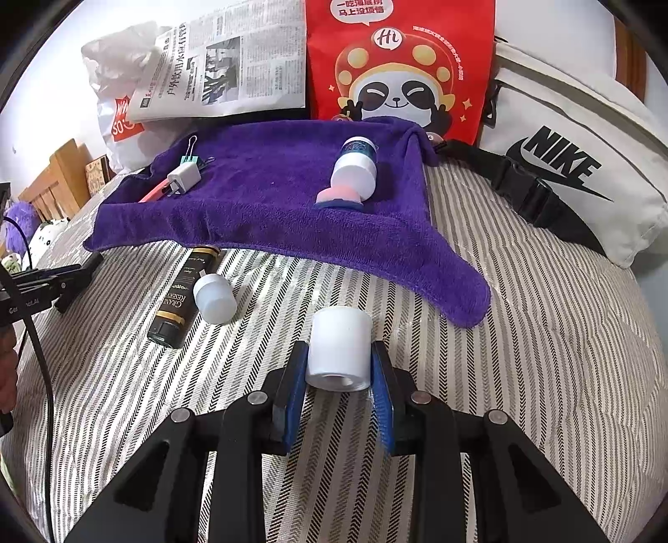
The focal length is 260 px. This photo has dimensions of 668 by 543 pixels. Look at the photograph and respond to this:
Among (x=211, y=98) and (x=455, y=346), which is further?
(x=211, y=98)

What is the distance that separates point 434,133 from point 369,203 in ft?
0.572

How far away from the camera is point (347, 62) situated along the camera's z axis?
0.743 feet

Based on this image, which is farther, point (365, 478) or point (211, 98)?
point (211, 98)

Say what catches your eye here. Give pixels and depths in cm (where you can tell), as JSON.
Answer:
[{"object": "waist bag", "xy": [572, 167]}, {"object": "capped bottle", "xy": [355, 169], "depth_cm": 18.2}, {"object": "small cap", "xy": [214, 299], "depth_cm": 12.8}, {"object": "tube", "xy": [180, 298], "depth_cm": 13.9}]

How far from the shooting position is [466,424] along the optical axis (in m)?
0.068

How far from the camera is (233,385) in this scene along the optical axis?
0.380ft

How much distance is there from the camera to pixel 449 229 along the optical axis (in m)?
0.192

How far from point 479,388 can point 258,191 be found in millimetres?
233

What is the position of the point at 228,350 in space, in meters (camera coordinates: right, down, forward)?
(-0.061, 0.036, 0.129)

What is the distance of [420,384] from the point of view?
4.52 inches

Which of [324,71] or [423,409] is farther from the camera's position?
[324,71]

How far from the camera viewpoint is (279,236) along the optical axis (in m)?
0.157

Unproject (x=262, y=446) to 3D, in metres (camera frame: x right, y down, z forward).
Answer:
(-0.023, 0.049, 0.064)

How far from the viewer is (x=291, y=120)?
28.4 centimetres

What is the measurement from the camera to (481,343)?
0.415 ft

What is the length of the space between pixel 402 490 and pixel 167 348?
5.84 inches

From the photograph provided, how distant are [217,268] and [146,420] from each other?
0.368 ft
